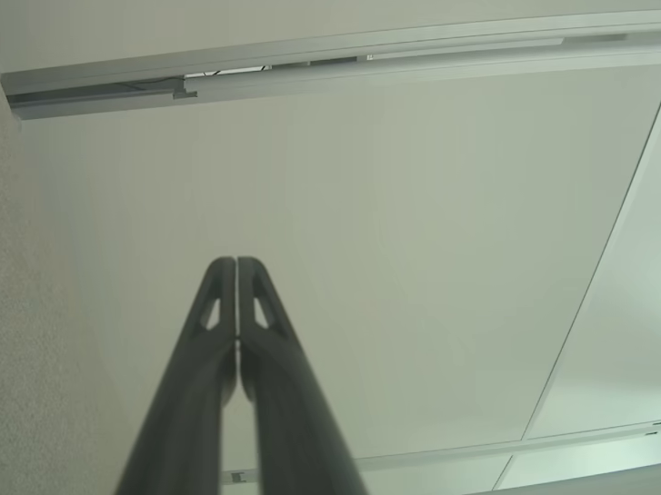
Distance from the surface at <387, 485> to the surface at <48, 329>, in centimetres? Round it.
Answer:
117 centimetres
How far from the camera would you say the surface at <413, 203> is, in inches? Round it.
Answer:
32 inches
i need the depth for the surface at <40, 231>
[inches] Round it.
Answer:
13 inches
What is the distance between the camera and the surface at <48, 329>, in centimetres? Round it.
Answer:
32 centimetres
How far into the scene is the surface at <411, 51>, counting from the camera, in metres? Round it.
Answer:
0.66 metres
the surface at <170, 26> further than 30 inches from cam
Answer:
nope
